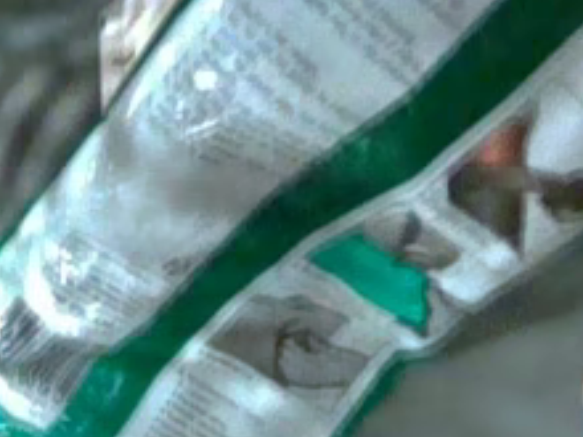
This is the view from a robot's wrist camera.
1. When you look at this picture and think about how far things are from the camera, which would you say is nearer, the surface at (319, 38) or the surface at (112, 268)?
The surface at (319, 38)
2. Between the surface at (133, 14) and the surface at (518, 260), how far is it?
5.5 in
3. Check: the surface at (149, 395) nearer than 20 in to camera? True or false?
True
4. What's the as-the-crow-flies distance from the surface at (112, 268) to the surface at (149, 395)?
2.2 in
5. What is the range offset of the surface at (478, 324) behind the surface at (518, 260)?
1.7 in
